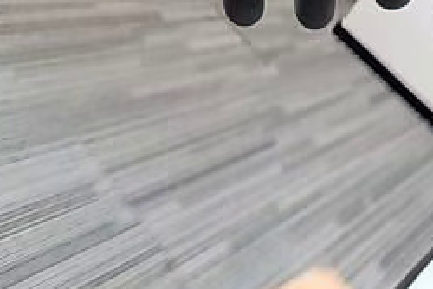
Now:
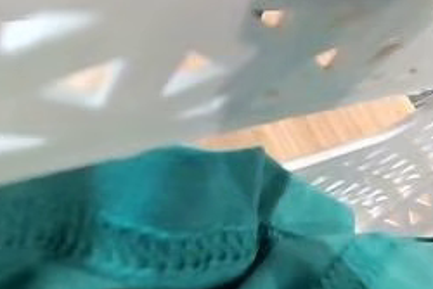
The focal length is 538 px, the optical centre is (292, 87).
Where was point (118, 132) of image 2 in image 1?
out of view
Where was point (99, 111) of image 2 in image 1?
out of view
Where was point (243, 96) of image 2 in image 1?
out of view
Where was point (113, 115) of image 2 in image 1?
out of view
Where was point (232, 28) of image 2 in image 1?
out of view
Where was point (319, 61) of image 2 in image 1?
out of view
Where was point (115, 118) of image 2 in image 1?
out of view
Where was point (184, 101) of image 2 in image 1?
out of view
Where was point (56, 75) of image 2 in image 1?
out of view
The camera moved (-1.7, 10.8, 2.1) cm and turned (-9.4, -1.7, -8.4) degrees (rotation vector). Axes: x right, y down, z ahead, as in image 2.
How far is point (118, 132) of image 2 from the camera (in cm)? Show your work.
In image 1: out of view, so can't triangulate
Estimated depth: about 9.5 cm
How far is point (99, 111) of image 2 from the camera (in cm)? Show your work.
In image 1: out of view, so can't triangulate
Estimated depth: about 8.9 cm
